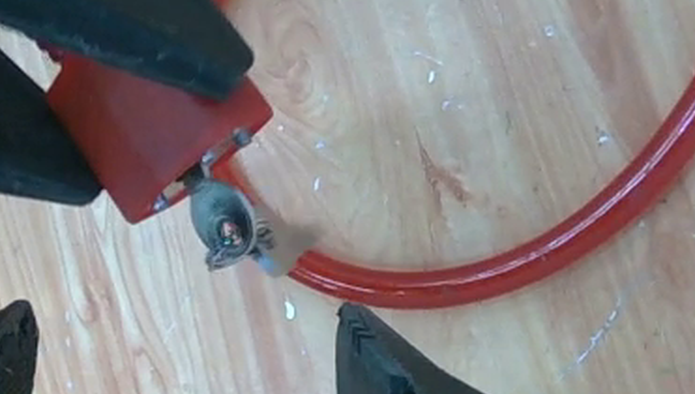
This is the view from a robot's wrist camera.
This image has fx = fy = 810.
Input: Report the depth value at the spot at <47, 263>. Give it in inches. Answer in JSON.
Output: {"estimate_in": 12.4}
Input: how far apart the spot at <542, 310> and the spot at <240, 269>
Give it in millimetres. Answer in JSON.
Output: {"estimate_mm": 106}
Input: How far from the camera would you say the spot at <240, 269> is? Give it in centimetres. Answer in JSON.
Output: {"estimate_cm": 29.9}
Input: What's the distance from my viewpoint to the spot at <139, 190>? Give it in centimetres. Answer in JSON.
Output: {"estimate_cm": 14.2}
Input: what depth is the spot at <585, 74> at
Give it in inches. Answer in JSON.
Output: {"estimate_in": 11.0}
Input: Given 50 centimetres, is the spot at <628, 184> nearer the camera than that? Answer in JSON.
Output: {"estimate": true}
